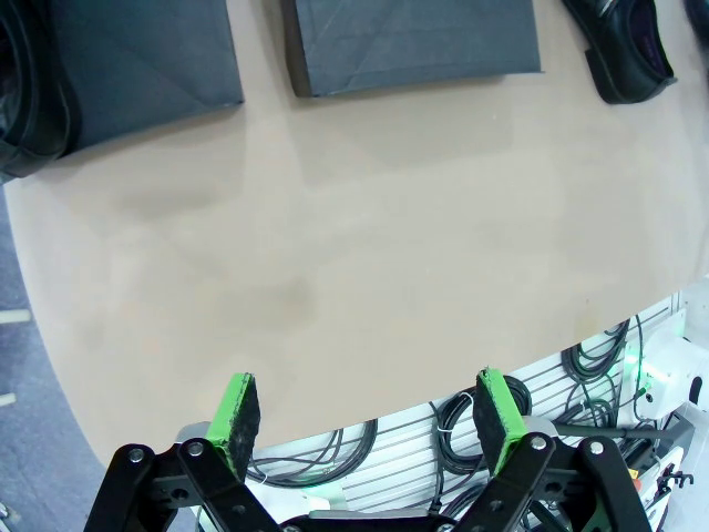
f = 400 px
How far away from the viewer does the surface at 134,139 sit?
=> approx. 302 mm
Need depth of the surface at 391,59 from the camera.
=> approx. 276 mm
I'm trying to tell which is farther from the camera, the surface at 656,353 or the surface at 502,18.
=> the surface at 656,353
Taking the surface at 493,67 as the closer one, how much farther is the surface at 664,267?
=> approx. 168 mm
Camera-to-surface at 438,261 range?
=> approx. 381 mm
